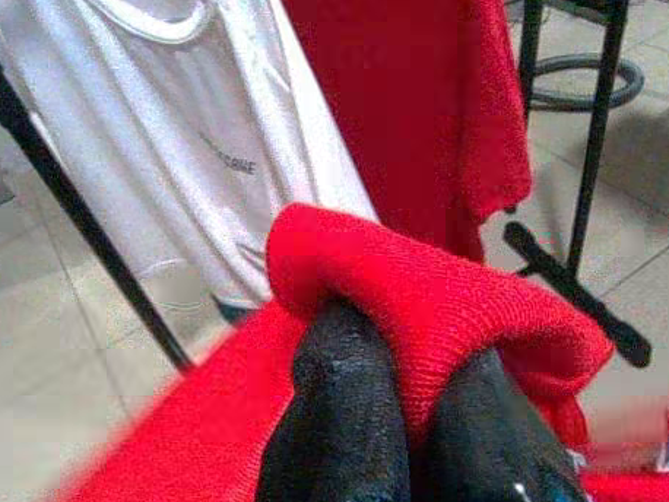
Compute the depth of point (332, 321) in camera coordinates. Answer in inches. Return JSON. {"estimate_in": 2.9}
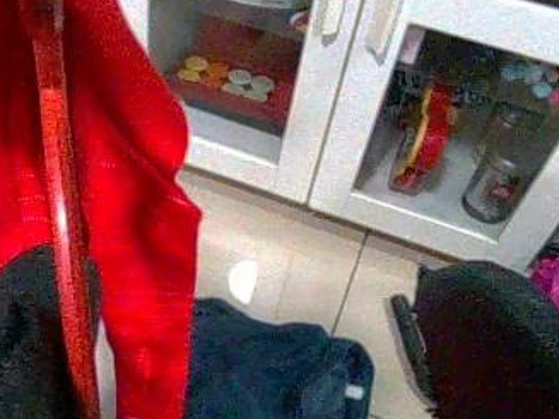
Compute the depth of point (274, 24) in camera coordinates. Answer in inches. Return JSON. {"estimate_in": 40.4}
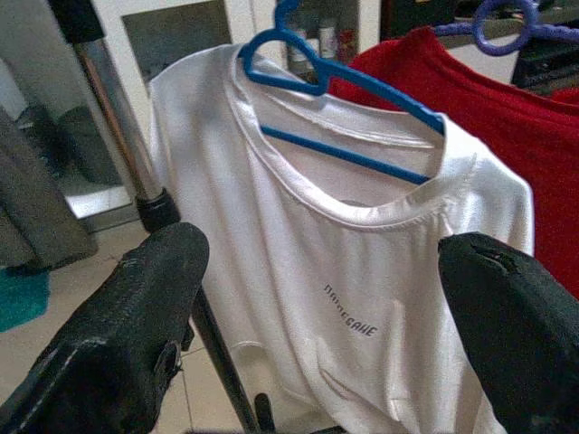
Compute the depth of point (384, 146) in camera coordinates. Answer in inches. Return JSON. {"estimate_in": 10.4}
